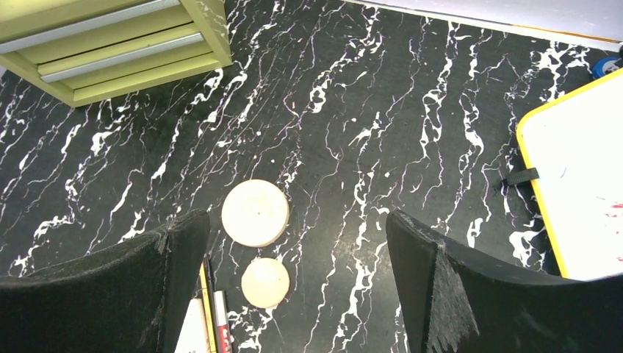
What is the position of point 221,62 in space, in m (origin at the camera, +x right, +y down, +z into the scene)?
(-0.140, -0.180, 0.490)

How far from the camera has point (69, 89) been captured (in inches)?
19.37

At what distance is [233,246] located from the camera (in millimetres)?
415

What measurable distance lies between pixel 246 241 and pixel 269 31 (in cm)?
33.4

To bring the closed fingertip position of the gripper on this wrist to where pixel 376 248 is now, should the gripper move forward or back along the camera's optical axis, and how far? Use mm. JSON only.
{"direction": "forward", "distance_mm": 240}

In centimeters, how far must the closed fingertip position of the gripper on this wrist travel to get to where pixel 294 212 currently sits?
26.9

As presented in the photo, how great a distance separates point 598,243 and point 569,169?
3.04 inches

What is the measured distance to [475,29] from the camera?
0.46 meters

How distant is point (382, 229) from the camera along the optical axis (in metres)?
0.39

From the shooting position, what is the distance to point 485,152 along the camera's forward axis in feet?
1.32

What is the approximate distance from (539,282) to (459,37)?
1.586ft

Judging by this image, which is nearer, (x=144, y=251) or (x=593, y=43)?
(x=144, y=251)

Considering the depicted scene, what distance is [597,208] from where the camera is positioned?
1.020 ft

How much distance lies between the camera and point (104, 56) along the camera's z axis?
437mm

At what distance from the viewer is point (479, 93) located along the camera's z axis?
0.43 m

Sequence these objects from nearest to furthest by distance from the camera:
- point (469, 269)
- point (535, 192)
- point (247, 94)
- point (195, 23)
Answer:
point (469, 269) → point (535, 192) → point (195, 23) → point (247, 94)

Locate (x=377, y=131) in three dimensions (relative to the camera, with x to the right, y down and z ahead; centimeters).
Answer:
(8.9, -6.6, 43.3)

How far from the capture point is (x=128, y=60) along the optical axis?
0.45 metres

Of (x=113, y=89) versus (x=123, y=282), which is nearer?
(x=123, y=282)

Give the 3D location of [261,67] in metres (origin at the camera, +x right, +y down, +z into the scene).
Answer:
(-0.077, -0.173, 0.491)

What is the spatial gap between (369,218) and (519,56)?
1.010 ft

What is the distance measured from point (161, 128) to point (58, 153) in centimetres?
17.7

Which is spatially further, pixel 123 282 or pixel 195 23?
pixel 195 23

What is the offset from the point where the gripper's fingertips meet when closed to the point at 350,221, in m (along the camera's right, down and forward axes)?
(0.057, 0.035, 0.254)

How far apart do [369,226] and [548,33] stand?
1.215 feet

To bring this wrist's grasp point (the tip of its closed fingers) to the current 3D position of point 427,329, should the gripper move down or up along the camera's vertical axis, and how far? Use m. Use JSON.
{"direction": "down", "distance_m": 0.029}

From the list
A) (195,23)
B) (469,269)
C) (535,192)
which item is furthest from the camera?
(195,23)
